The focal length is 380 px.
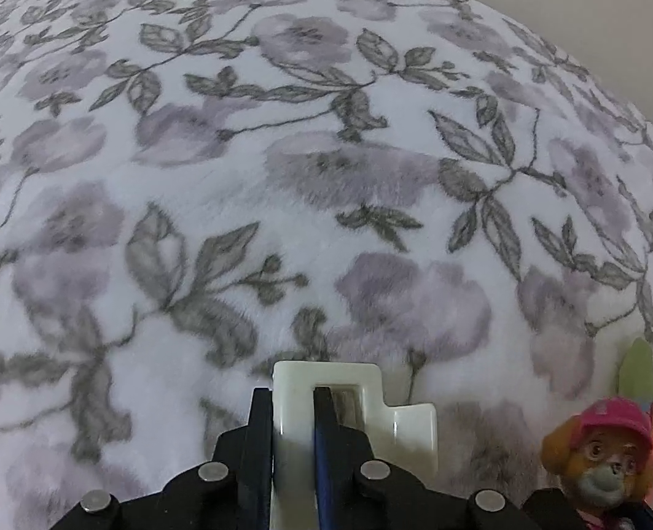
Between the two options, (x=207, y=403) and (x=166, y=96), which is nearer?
(x=207, y=403)

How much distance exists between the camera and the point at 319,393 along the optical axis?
0.333ft

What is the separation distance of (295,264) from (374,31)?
0.188 meters

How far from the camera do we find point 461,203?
172mm

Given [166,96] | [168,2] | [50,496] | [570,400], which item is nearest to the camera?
[50,496]

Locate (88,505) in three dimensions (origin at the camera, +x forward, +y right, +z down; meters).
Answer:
(0.053, -0.047, 0.048)

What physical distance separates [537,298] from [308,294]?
10.8 centimetres

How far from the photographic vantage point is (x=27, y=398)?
0.364 ft

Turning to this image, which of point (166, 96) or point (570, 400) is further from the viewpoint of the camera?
point (166, 96)

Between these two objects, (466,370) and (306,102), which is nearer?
(466,370)

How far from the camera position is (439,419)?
0.132 meters

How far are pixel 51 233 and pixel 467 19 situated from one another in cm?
33.9

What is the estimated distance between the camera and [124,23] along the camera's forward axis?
0.710 ft

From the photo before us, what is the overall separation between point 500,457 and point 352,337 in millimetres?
81

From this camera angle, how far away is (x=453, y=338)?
14.6 centimetres

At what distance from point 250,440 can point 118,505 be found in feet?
0.122

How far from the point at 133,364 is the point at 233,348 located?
0.129ft

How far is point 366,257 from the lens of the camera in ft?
0.507

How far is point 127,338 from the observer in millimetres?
128

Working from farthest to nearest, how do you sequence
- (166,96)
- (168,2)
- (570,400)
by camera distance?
(168,2) > (166,96) > (570,400)

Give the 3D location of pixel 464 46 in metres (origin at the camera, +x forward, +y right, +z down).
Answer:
(0.237, 0.107, -0.165)

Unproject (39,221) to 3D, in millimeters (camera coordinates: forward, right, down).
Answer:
(142, -136, -25)

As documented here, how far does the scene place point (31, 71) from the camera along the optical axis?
191 mm
